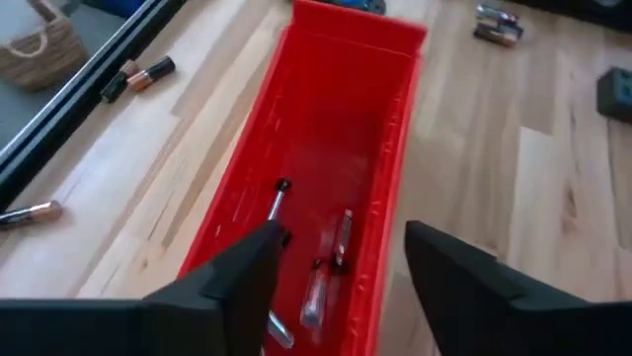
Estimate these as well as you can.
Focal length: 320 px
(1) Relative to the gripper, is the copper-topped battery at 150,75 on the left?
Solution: Yes
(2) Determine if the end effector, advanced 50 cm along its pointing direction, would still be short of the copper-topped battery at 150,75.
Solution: No
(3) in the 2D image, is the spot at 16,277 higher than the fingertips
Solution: No
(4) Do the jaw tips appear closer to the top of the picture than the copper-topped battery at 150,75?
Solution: No
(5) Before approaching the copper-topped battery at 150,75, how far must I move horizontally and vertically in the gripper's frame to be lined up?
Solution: 17.9 cm to the left; 4.6 cm up
